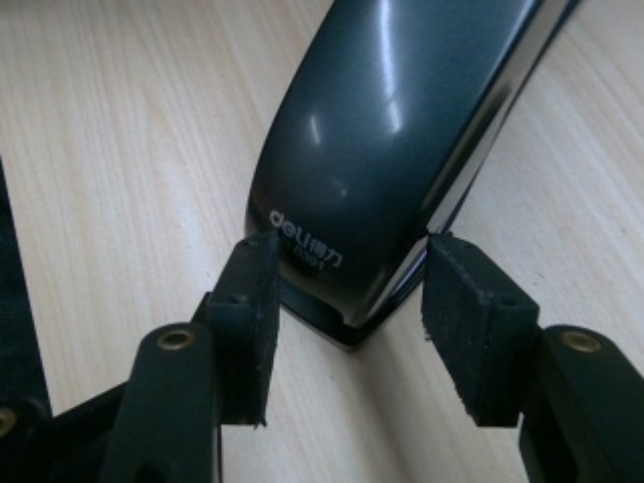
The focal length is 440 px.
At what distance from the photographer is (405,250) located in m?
0.09

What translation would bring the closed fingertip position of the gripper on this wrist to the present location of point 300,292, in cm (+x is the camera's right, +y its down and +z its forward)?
(-1.4, 1.0, 2.9)

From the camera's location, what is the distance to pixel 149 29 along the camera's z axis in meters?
0.18

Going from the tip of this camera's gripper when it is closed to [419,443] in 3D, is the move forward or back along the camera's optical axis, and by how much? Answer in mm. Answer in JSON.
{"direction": "forward", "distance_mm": 21}

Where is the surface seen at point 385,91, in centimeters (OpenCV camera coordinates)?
(1.3, -3.0, 8.8)

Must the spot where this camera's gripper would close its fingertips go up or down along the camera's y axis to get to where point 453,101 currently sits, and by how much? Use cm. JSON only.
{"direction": "up", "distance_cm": 3.7}

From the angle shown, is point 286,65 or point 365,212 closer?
point 365,212

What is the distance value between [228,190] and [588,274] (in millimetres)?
124

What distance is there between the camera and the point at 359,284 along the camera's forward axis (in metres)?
0.11

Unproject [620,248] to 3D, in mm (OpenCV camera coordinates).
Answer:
(95, 2, 139)

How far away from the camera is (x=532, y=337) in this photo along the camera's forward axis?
7.2 centimetres

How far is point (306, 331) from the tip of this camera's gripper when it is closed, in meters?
0.04

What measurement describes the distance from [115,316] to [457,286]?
12.5 centimetres

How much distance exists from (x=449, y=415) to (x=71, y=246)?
0.15 m

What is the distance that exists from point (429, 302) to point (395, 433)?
0.192 ft

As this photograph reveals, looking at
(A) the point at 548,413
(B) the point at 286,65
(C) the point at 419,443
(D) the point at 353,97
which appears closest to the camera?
(A) the point at 548,413

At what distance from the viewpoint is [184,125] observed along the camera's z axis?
171mm

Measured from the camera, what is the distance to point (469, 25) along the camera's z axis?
3.66 inches

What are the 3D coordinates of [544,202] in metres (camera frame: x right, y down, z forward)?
(0.074, -0.013, 0.146)

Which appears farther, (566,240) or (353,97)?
(566,240)

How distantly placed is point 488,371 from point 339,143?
0.06 m

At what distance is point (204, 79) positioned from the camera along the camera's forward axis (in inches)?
6.86

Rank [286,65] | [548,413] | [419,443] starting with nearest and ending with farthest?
[548,413] → [419,443] → [286,65]

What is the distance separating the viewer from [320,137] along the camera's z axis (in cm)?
10.4

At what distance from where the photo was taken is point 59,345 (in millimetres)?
156

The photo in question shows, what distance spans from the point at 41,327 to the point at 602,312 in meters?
0.19
